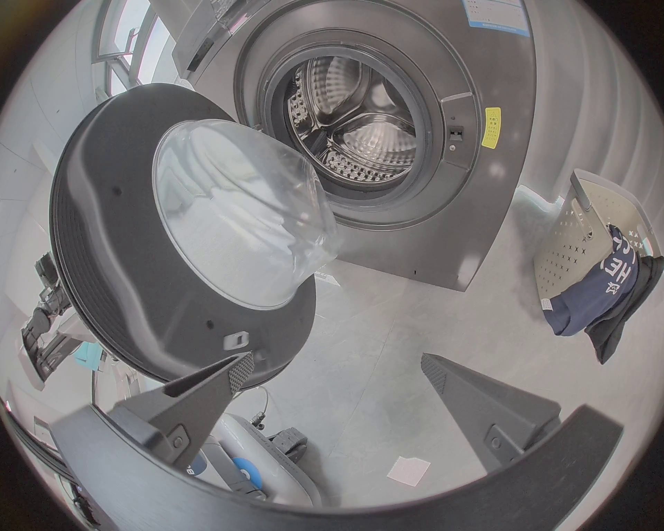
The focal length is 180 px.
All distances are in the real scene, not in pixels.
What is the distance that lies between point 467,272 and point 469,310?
0.153m

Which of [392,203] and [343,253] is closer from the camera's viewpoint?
[392,203]

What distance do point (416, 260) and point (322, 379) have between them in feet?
1.503

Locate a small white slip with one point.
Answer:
[408, 470]

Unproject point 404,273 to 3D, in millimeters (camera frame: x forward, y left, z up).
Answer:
(548, -227, -25)

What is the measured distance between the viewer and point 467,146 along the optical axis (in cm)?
17.8

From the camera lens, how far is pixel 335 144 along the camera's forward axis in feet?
1.894

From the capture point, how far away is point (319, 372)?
0.525 metres

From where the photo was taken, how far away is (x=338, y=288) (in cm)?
66.8

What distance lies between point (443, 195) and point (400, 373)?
0.462m

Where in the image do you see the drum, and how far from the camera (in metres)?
[352, 118], 0.474 metres

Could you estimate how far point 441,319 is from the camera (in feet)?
1.565

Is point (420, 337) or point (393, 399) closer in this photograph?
point (393, 399)

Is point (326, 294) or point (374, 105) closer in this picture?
point (374, 105)

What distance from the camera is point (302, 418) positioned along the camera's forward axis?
45.7 centimetres

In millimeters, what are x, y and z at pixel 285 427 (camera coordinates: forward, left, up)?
(454, 155, -532)

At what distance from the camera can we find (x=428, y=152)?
220 mm

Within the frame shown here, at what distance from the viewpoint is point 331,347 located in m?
0.559

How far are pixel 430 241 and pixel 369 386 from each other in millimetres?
426
